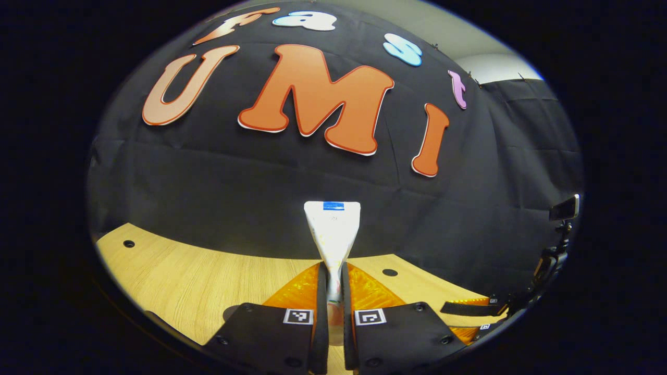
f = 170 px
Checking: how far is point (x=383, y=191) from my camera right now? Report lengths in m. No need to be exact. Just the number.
0.52

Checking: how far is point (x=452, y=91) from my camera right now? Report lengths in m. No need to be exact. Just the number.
0.50

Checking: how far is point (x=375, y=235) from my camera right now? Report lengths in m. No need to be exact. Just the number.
0.58

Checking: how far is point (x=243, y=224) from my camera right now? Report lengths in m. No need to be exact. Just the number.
0.40

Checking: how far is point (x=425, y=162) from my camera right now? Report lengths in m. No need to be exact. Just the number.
0.55

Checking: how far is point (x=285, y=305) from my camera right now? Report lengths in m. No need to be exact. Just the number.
0.07

